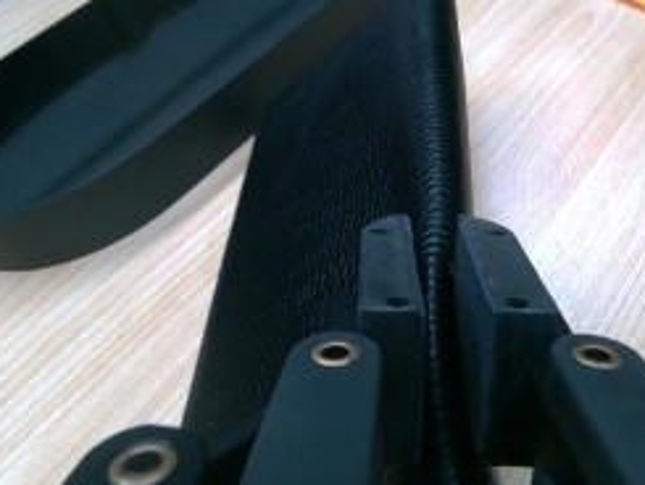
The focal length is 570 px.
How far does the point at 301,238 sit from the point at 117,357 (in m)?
0.083

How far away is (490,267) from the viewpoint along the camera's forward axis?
86 mm

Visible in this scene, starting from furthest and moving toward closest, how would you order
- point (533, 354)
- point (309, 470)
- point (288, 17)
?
point (288, 17), point (533, 354), point (309, 470)

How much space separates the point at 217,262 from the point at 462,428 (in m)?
0.146

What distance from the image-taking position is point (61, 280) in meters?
0.237

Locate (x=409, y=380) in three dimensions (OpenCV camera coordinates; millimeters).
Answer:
(12, 19, 79)

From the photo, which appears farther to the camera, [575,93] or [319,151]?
[575,93]

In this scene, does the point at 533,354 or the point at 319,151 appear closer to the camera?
the point at 533,354

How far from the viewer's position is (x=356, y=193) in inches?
6.39

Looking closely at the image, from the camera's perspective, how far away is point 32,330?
0.734 ft

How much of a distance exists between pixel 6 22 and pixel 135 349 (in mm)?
367

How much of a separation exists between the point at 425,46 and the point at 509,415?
0.131 m

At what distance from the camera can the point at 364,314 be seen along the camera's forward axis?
0.079 m

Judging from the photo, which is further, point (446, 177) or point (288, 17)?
point (288, 17)

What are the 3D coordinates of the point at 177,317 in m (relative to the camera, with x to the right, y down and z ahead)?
(-0.050, 0.026, 0.206)

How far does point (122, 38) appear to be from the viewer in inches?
13.75

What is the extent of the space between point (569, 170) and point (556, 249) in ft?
0.117

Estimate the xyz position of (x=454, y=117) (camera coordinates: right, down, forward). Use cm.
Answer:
(3.8, -3.6, 16.0)

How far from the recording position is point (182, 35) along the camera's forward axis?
34.6 centimetres

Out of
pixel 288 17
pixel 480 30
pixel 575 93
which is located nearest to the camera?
pixel 575 93

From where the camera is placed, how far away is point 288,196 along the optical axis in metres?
0.187

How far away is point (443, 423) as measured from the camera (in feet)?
0.285
